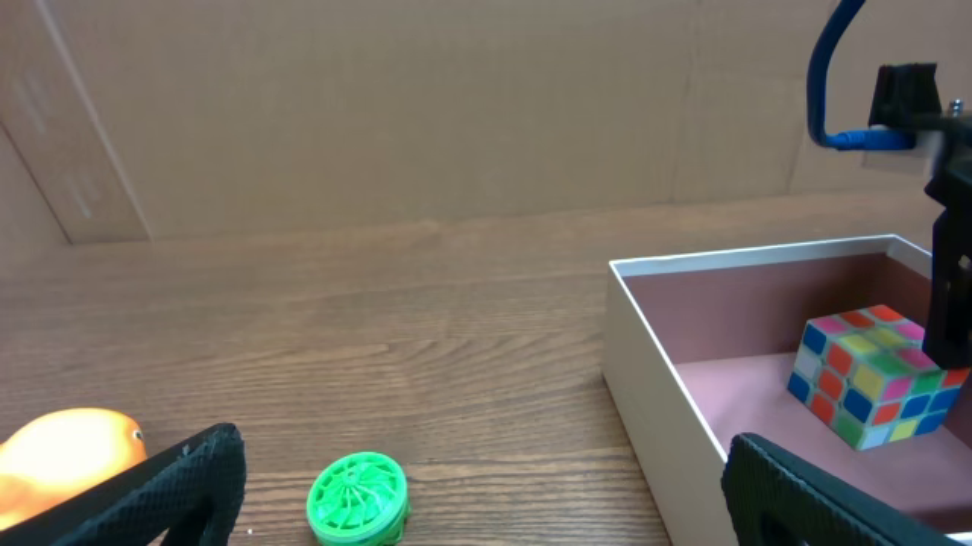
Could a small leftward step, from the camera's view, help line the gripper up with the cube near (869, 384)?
No

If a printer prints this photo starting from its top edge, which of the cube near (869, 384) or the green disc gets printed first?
The cube

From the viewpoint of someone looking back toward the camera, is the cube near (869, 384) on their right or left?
Left

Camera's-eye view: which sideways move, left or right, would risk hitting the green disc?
Left

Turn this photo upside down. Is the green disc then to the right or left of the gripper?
Right

